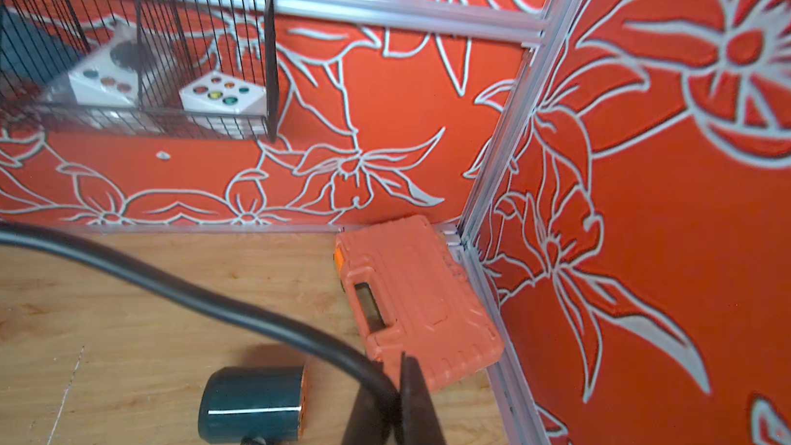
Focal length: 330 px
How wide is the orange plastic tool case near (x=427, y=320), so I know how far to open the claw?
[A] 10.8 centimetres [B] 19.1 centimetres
[B] 19.1 centimetres
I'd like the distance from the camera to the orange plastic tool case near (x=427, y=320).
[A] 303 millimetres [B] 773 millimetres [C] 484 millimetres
[C] 484 millimetres
